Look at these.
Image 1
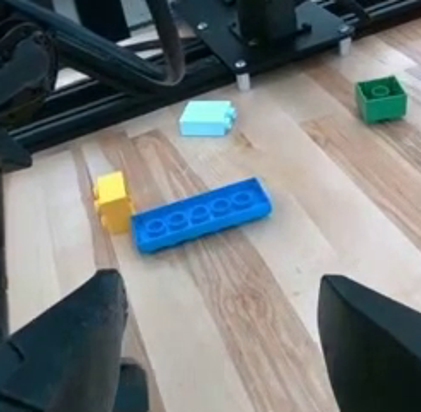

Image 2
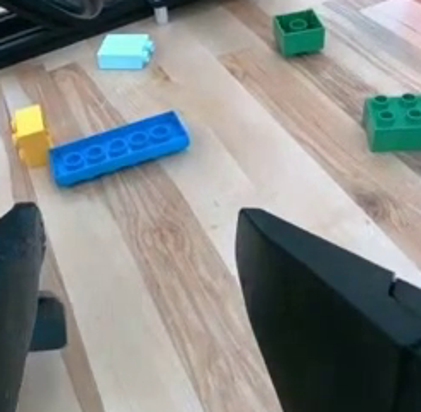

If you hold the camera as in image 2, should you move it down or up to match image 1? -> up
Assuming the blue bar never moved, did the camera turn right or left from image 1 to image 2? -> right
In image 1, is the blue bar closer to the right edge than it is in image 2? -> yes
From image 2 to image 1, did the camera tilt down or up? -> up
